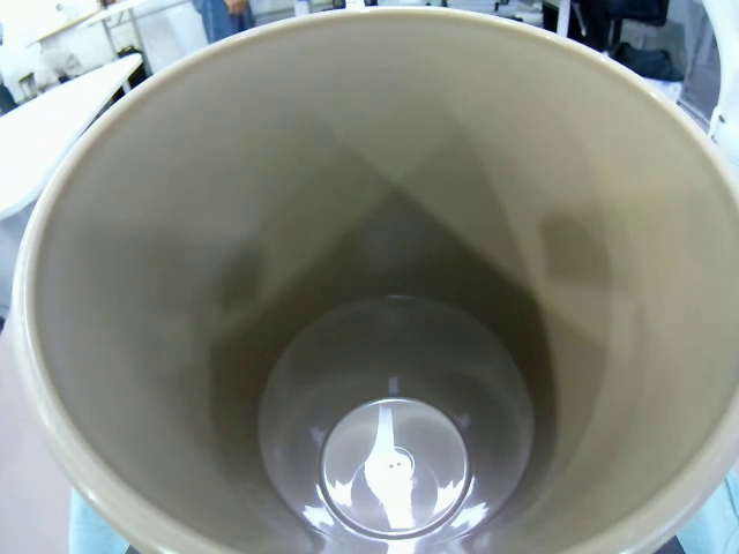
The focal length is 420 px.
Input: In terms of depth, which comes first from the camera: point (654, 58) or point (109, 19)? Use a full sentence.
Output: Comparing point (654, 58) with point (109, 19), the nearer to the camera is point (654, 58).
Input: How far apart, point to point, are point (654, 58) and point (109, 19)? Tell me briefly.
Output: The 3D distance between point (654, 58) and point (109, 19) comes to 3.39 meters.
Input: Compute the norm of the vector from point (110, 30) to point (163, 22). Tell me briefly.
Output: distance from point (110, 30) to point (163, 22) is roughly 0.46 meters
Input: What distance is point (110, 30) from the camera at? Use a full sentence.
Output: The distance from the camera to point (110, 30) comes out to 2.23 meters.
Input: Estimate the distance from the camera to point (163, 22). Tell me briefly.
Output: The camera sees point (163, 22) at a depth of 2.26 meters.
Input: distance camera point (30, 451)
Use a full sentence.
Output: Relative to the camera, point (30, 451) sits at a depth of 0.19 meters.
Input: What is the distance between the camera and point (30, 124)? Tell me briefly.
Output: Point (30, 124) lies at roughly 0.68 meters from the camera.
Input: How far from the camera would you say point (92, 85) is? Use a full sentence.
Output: Seen from the camera, point (92, 85) lies at a depth of 0.75 meters.
